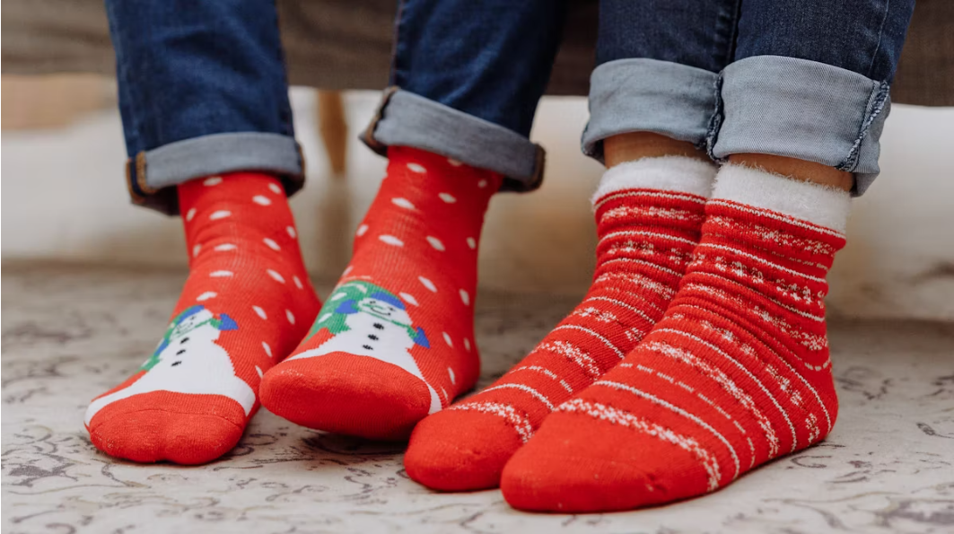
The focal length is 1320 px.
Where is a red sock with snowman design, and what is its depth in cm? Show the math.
Pixel: (394, 307)
Opposite edges: (339, 433), (459, 164)
Size in the image = √((459 - 339)² + (433 - 164)²) = 295 px
True size ≈ 24.2 cm
Depth = focal length × true size / size in the image = 1320 × 24.2 / 295 = 108.3 cm
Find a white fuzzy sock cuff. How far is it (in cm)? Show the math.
Pixel: (783, 196)
Opposite edges: (715, 179), (847, 212)
Size in the image = √((847 - 715)² + (212 - 179)²) = 136 px
True size ≈ 9.6 cm
Depth = focal length × true size / size in the image = 1320 × 9.6 / 136 = 93.2 cm
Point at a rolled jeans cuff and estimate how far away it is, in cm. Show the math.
Pixel: (454, 138)
Opposite edges: (376, 113), (542, 167)
Size in the image = √((542 - 376)² + (167 - 113)²) = 175 px
True size ≈ 15.0 cm
Depth = focal length × true size / size in the image = 1320 × 15.0 / 175 = 113.1 cm
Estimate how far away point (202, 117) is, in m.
1.17
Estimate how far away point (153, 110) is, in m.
1.19
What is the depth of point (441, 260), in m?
1.15
